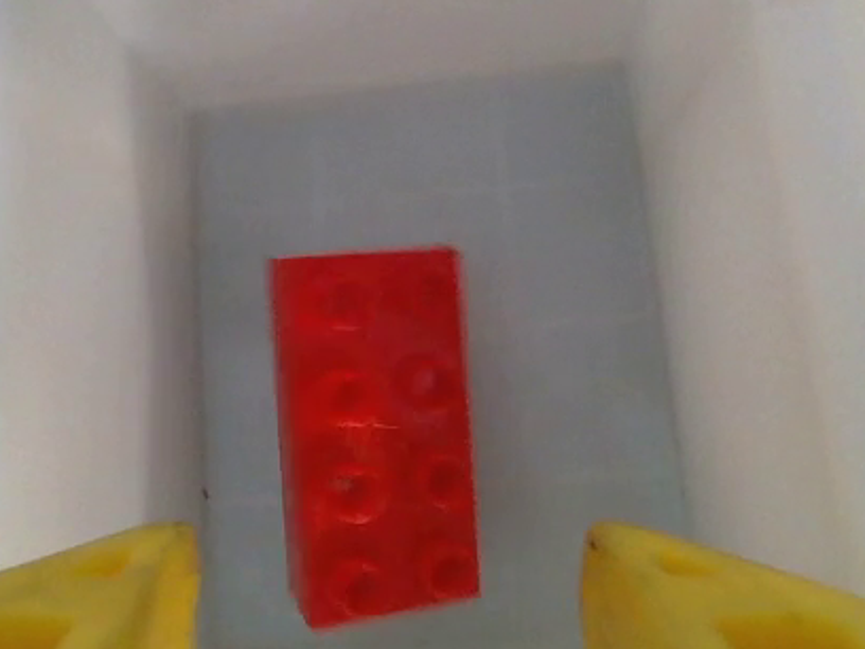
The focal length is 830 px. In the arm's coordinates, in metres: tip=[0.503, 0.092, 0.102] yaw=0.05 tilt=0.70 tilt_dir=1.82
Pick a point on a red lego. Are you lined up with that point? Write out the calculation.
Red lego: pixel (367, 427)
Where the gripper would land if it went straight down: (429, 531)
Gap right in the image: about -0.009 m
Gap up in the image: about 0.016 m
Image right, in the arm's axes = (cos(yaw), sin(yaw)) = (cos(0.05), sin(0.05)) = (0.999, 0.050)
Image up, in the arm's axes = (-sin(yaw), cos(yaw)) = (-0.050, 0.999)
Move = gap right * image right + gap up * image up = -0.009 * (0.999, 0.050) + 0.016 * (-0.050, 0.999) = (-0.010, 0.016) m
Target = tip + move = (0.503, 0.092) + (-0.010, 0.016) = (0.493, 0.108) m
Distance to move = sqrt((-0.010)^2 + 0.016^2) = 0.019 m
Lined up (within 0.02 m)? 0.019 < 0.02, so yes
